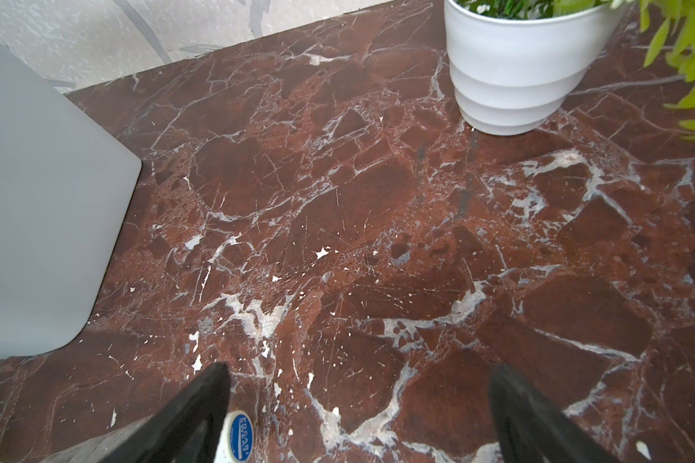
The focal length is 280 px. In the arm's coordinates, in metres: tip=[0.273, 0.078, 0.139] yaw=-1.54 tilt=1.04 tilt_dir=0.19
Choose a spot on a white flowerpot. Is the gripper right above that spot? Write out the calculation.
White flowerpot: at (518, 62)
Where the gripper would land: (398, 388)
Gap right in the image: about 0.112 m
Gap up in the image: about 0.183 m
Image right, in the arm's axes = (cos(yaw), sin(yaw)) = (cos(-1.54), sin(-1.54)) = (0.031, -1.000)
Image up, in the arm's axes = (-sin(yaw), cos(yaw)) = (1.000, 0.031)
Move = gap right * image right + gap up * image up = 0.112 * (0.031, -1.000) + 0.183 * (1.000, 0.031) = (0.186, -0.106) m
New position = tip + move = (0.273, 0.078) + (0.186, -0.106) = (0.459, -0.028) m
Distance to move = sqrt(0.186^2 + (-0.106)^2) = 0.214 m
Lined up (within 0.02 m)? 0.214 >= 0.02, so no
